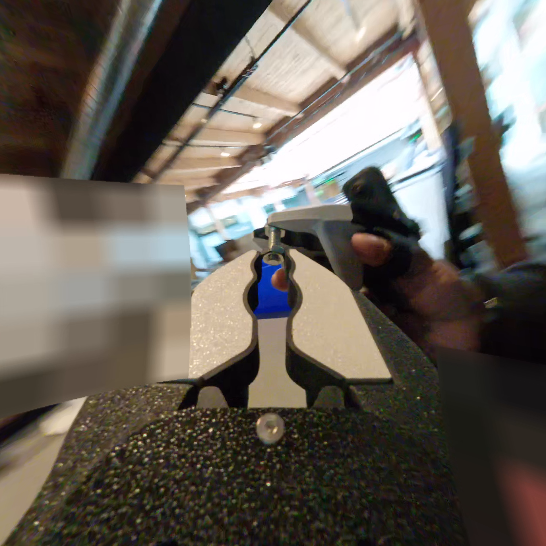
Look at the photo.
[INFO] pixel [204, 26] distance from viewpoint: 187.3 centimetres
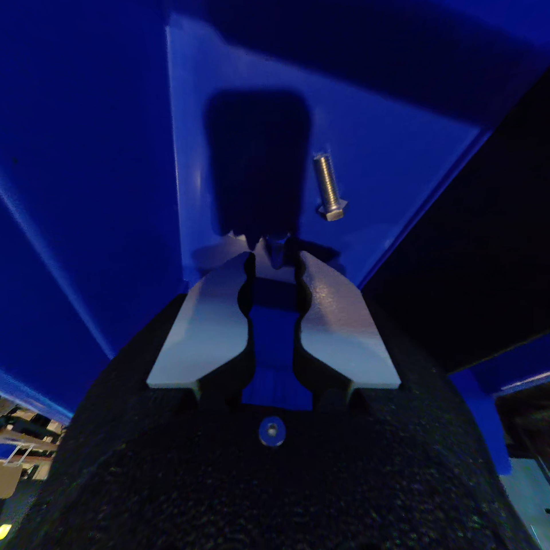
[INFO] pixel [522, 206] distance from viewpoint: 7.6 centimetres
